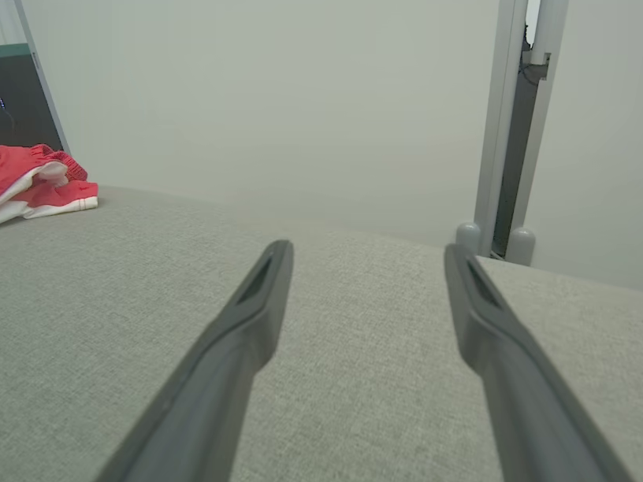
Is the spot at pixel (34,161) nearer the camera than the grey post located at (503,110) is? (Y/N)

Y

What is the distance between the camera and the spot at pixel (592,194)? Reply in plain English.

Along the camera's viewing axis, the spot at pixel (592,194) is 49.9 centimetres out.

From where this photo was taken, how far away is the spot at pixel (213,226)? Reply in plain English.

The z-distance from the camera to the spot at pixel (213,226) is 39.1 centimetres.

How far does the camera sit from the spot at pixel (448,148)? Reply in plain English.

The z-distance from the camera to the spot at pixel (448,148) is 57.7 centimetres.

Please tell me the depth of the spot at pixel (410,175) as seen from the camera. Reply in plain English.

In this image, the depth of the spot at pixel (410,175) is roughly 62.5 centimetres.

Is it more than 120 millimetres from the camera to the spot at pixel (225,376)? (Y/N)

N

